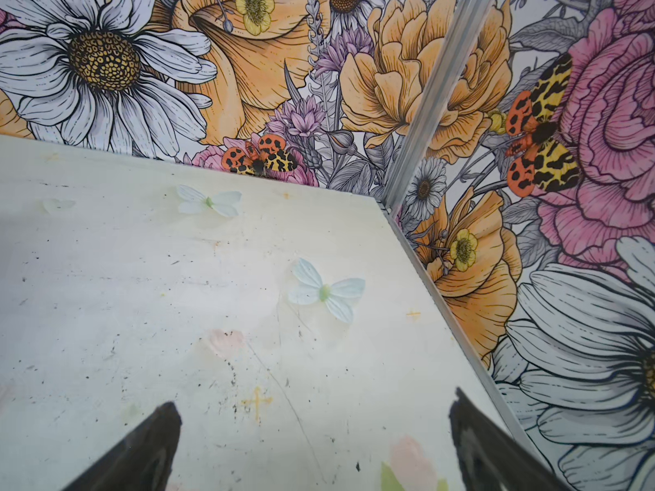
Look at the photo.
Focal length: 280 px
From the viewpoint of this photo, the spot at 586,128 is 32 centimeters away.
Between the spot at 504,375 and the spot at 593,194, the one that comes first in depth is the spot at 593,194.
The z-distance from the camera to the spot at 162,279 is 30 centimeters.
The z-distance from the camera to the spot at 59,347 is 22 centimeters.
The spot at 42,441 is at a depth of 17 centimeters.
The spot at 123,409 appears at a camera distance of 20 centimeters.
